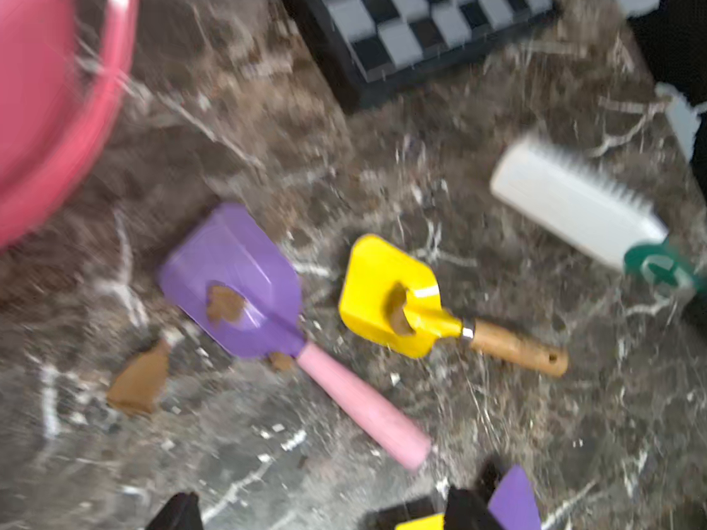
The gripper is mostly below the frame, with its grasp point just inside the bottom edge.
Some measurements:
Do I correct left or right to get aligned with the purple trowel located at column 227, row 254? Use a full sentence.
To reach the purple trowel located at column 227, row 254, the hand has to go left.
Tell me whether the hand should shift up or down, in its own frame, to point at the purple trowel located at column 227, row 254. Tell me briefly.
It's down.
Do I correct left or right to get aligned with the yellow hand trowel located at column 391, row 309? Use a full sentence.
To reach the yellow hand trowel located at column 391, row 309, the hand has to go right.
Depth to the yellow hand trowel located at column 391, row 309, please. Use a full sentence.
Looking through the camera, the yellow hand trowel located at column 391, row 309 is about 12.3 inches away.
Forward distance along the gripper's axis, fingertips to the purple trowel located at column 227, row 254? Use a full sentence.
The gripper's remaining advance to be level with the purple trowel located at column 227, row 254 is 7.5 inches.
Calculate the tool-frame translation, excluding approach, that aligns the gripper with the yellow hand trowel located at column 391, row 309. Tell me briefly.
You'd move 2.2 inches right and 3.1 inches down.
